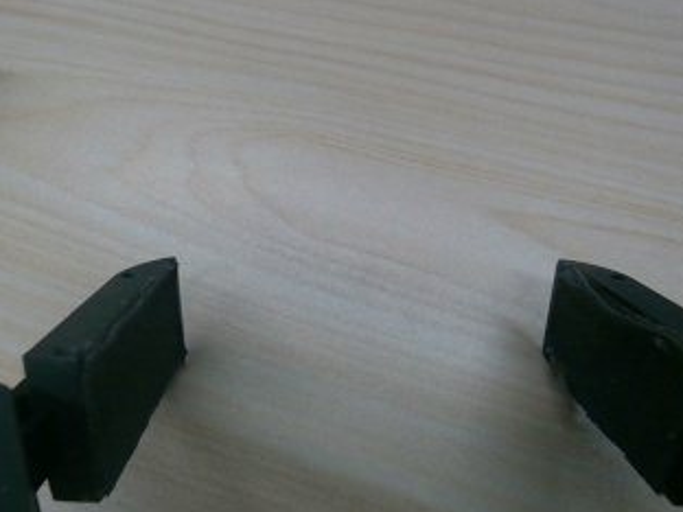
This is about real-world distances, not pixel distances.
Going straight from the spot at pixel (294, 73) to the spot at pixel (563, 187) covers 8.4 cm.
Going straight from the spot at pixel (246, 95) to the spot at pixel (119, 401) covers 10.2 cm.
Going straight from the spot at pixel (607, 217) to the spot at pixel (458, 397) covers 6.3 cm.
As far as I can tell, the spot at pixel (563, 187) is 12.7 cm from the camera.
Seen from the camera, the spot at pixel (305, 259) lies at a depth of 11.4 cm.
